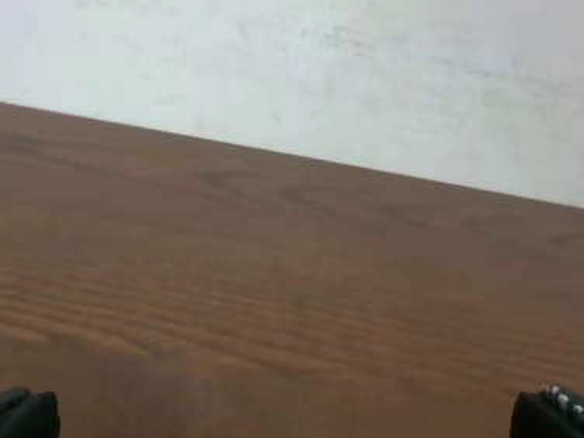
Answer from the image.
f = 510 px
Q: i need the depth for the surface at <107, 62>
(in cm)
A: I'd estimate 56 cm.
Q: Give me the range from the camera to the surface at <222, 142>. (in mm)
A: Close to 606 mm.
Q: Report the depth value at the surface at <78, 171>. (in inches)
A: Looks like 19 in.
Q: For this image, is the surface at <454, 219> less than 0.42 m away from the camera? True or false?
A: false
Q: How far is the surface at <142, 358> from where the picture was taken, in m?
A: Somewhere near 0.31 m.
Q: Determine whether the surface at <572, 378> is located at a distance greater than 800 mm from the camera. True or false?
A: false
